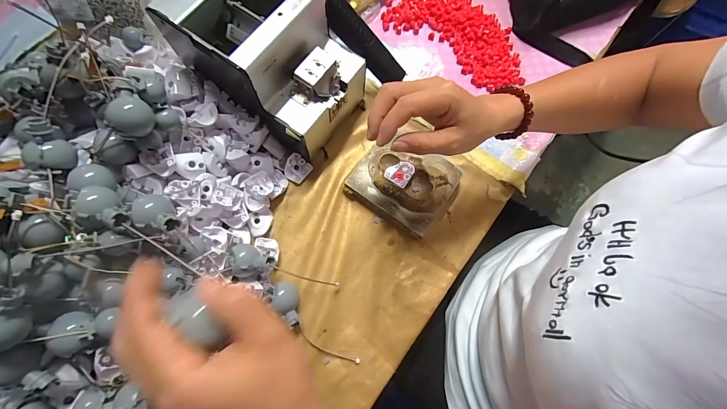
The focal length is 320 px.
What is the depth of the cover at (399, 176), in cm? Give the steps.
Opposite edges: (385, 168), (408, 182)
Actual size ≈ 3.3 cm
Size in pixels = √((408 - 385)² + (182 - 168)²) = 27 px
Distance from the camera = focal length × actual size / size in pixels = 320 × 3.3 / 27 = 39.1 cm
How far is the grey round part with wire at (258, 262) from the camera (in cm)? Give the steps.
Opposite edges: (234, 272), (339, 283)
Actual size ≈ 12.1 cm
Size in pixels = √((339 - 234)² + (283 - 272)²) = 106 px
Distance from the camera = focal length × actual size / size in pixels = 320 × 12.1 / 106 = 36.5 cm
